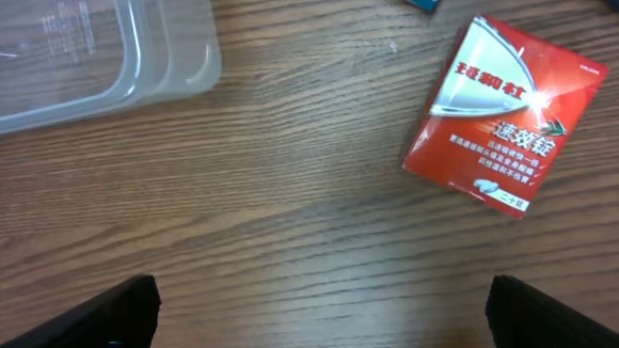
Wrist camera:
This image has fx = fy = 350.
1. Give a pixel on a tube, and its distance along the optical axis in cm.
No tube in this image
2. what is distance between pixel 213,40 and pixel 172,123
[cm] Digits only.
6.6
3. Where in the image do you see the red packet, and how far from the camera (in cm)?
504,115, 17.5 cm
